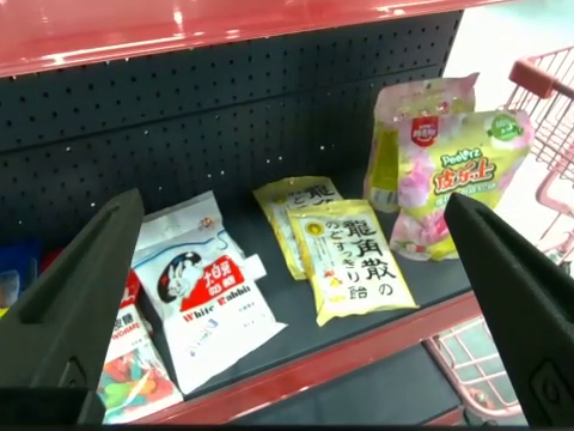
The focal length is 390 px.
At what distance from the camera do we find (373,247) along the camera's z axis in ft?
1.838

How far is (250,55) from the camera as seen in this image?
522 mm

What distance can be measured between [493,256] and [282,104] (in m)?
0.515

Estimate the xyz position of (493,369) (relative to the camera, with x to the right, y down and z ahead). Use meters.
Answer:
(0.451, 0.337, 0.871)

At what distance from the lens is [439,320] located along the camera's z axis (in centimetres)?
54.6

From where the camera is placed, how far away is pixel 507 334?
0.098 m

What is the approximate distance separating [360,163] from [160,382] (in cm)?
49.3

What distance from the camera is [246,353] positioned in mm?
458

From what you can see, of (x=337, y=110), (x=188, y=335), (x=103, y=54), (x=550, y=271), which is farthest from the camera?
(x=337, y=110)

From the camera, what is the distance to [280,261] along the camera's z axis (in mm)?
556

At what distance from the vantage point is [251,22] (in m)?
0.162

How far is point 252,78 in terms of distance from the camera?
0.541m

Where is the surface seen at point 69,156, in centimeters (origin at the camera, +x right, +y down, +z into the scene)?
(-28.3, -7.7, 49.7)

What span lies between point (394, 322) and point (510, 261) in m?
0.440

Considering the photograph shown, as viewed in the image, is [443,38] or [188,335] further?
[443,38]

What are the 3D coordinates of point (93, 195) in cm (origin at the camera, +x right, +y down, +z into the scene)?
(-27.5, -2.8, 54.4)

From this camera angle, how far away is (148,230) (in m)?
0.520

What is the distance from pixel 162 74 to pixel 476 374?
0.858 metres

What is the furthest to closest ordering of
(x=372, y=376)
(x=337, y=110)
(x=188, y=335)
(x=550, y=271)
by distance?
(x=372, y=376) → (x=337, y=110) → (x=188, y=335) → (x=550, y=271)

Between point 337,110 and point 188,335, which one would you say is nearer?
point 188,335

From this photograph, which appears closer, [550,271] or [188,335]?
[550,271]

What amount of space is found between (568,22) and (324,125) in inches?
129.02

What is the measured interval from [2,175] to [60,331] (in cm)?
51.6
